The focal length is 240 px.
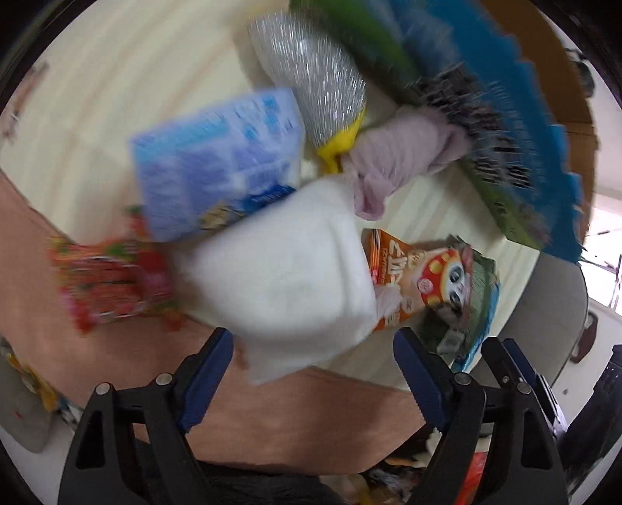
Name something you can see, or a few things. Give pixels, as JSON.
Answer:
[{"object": "blue-white pack", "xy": [221, 159]}, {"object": "red snack bag", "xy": [113, 280]}, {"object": "lilac cloth", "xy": [400, 155]}]

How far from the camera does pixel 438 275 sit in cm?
17.1
